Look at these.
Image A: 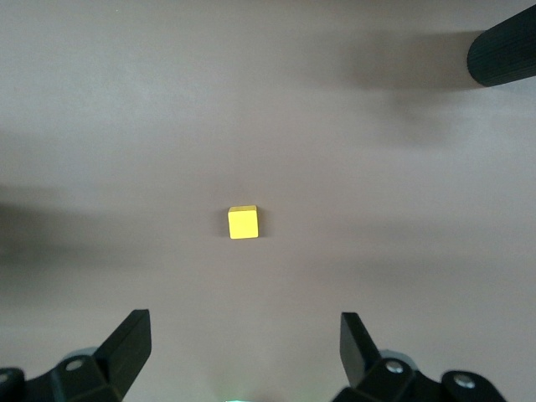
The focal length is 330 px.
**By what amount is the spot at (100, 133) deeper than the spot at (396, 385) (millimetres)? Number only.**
495

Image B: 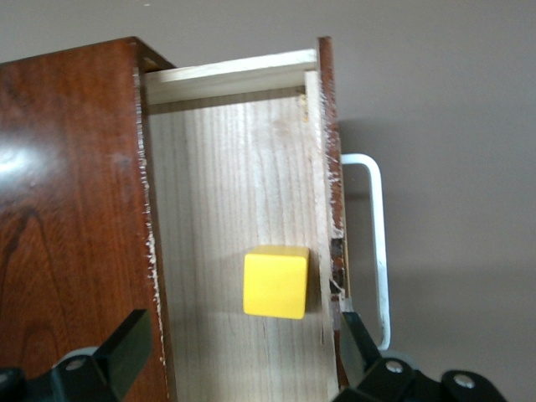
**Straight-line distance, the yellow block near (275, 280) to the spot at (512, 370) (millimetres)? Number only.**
331

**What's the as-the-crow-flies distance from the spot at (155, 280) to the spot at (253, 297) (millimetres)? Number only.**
77

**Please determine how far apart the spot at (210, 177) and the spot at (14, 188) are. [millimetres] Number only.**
156

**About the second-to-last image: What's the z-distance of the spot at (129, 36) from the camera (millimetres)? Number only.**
560

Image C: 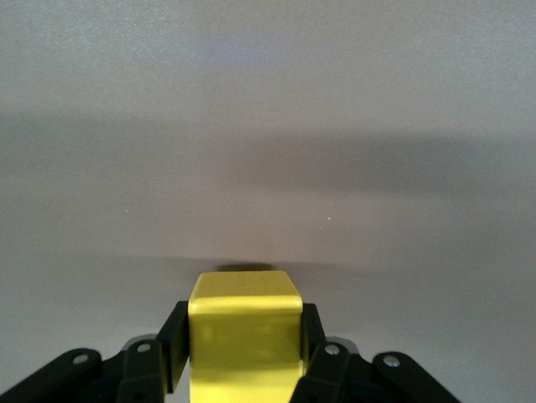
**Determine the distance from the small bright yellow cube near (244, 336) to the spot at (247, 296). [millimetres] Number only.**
17

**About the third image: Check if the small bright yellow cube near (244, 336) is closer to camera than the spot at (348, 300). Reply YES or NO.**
YES

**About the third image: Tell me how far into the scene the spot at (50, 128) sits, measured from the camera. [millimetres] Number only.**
169

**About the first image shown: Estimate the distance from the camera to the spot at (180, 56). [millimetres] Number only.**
566

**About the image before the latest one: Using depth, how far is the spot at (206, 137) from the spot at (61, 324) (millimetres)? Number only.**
196

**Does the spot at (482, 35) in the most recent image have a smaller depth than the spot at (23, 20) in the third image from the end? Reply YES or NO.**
YES

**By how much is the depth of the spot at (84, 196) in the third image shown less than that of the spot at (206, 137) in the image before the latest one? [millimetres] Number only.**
130

